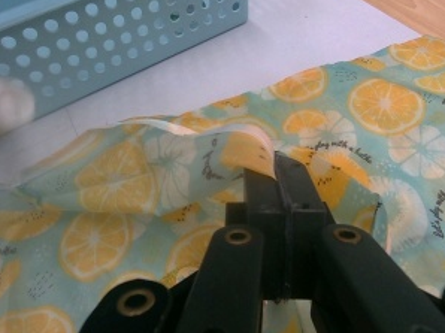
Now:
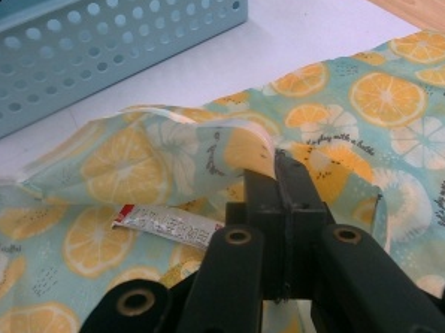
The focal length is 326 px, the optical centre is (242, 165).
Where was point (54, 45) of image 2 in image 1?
[51, 45]
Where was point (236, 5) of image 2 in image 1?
[236, 6]
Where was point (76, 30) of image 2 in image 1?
[74, 30]
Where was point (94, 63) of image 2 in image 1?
[92, 63]
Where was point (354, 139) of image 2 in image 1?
[352, 146]
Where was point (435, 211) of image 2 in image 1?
[430, 221]
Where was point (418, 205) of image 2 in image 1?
[414, 214]
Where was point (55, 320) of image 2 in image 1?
[51, 324]
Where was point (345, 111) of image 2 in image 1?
[344, 117]
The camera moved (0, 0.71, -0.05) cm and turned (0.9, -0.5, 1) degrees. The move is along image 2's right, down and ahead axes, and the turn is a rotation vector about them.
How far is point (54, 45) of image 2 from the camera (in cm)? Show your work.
In image 1: (51, 45)
Lens distortion: small
With the camera's turn undone = (51, 45) rotated by (-0.9, 0.5, -1) degrees = (54, 55)
Shift in y = 55 - 45 = 10 px
Pixels from centre = 55 - 165 = -110 px
Depth = (focal length × move down - pixels from centre × move ahead) / shift = (326 × 0.71 - (-110) × (-0.05)) / 10 = (231.46 - 5.5) / 10 = 225.96 / 10 = 22.6 cm
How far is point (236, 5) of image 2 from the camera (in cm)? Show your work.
In image 1: (236, 6)
Lens distortion: small
With the camera's turn undone = (236, 6) rotated by (-0.9, 0.5, -1) degrees = (236, 12)
Shift in y = 12 - 5 = 7 px, too small to triangulate
Depth by eye ≈ 30.4 cm
